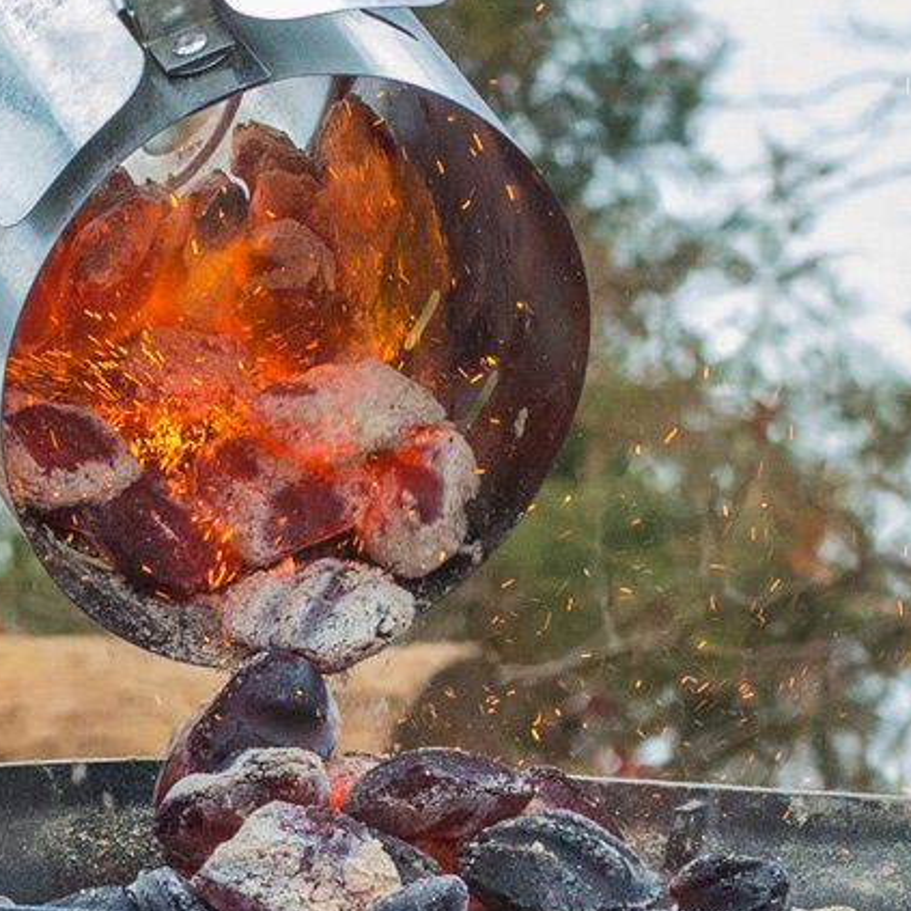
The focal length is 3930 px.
How far do you reckon the charcoal pile at pixel 416,838 is from the ash-covered briquette at pixel 554,875? Answer in centimetres. Leave out the unit.
=> 5.9
